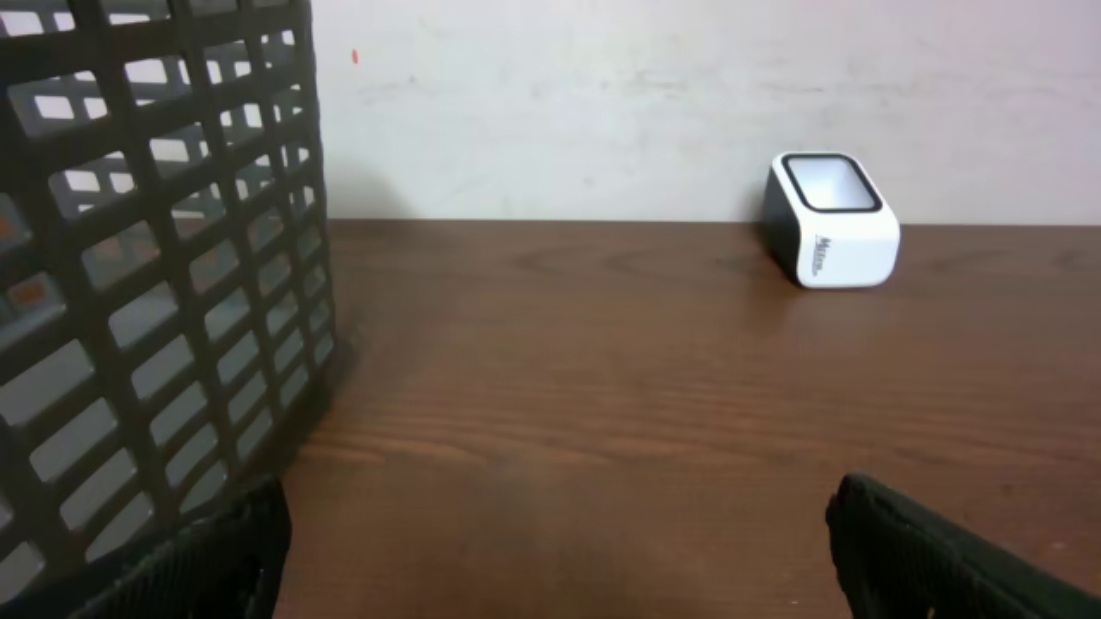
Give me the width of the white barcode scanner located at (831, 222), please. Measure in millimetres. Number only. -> 114
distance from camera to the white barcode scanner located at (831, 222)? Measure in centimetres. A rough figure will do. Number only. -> 47
